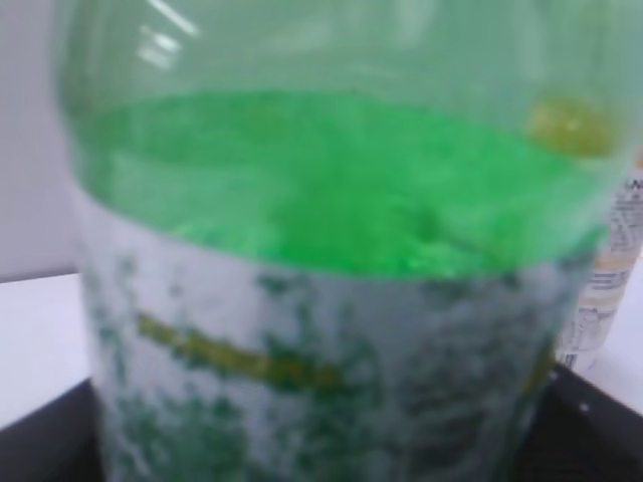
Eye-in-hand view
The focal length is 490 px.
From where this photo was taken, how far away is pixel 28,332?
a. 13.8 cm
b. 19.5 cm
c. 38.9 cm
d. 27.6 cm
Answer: b. 19.5 cm
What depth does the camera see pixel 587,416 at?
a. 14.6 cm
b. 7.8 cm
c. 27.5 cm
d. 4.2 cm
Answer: b. 7.8 cm
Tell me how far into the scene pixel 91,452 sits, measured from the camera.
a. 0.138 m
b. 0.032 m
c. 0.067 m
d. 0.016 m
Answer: c. 0.067 m
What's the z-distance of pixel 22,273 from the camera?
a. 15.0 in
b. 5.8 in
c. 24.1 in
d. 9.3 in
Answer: d. 9.3 in
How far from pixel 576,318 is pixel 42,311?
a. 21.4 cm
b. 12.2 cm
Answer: a. 21.4 cm
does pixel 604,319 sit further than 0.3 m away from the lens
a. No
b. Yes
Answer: a. No
